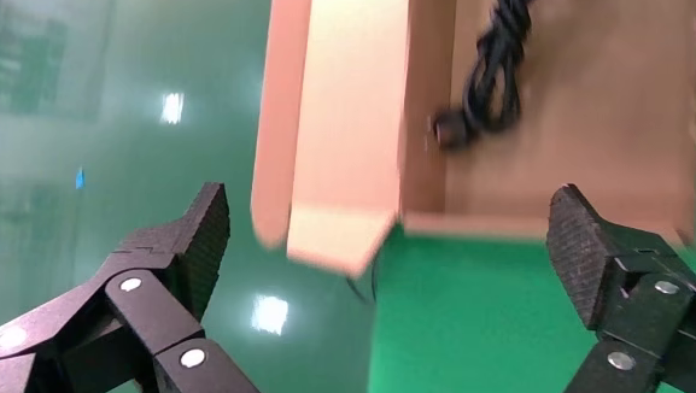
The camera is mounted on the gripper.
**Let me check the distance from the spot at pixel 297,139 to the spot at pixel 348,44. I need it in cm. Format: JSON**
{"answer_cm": 10.8}

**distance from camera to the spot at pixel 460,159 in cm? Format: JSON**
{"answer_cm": 39.9}

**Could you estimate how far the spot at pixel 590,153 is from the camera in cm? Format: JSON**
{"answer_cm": 33.9}

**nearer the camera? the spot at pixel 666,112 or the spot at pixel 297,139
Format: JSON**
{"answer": "spot at pixel 666,112"}

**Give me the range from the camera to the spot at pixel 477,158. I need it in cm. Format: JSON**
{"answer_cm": 39.0}

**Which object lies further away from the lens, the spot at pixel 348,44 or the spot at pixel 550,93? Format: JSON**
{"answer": "spot at pixel 348,44"}

